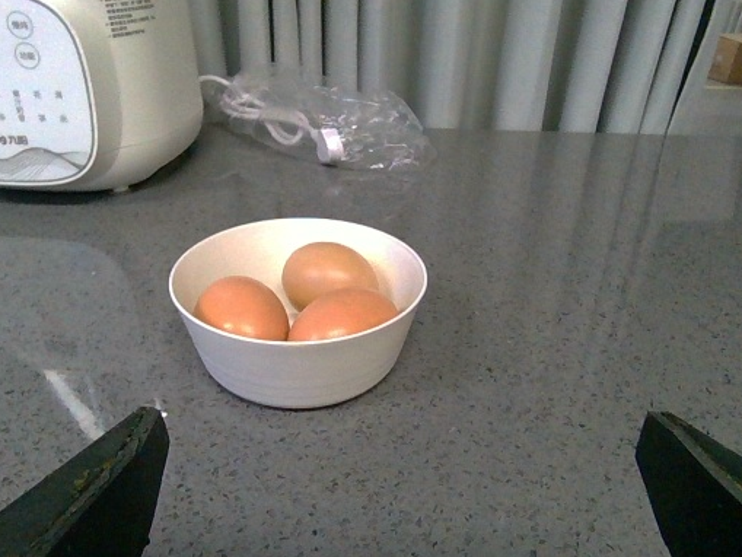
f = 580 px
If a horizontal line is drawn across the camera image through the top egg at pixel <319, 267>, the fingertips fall below it.
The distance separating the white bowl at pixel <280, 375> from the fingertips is 13.6 centimetres.
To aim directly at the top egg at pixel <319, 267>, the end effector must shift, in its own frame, down.
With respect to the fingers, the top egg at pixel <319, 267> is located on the left.
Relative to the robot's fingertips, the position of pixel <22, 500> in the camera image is lower.
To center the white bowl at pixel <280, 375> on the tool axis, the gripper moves 3.4 centimetres to the left and 7.4 centimetres down.
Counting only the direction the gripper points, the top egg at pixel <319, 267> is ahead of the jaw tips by 17.9 centimetres.
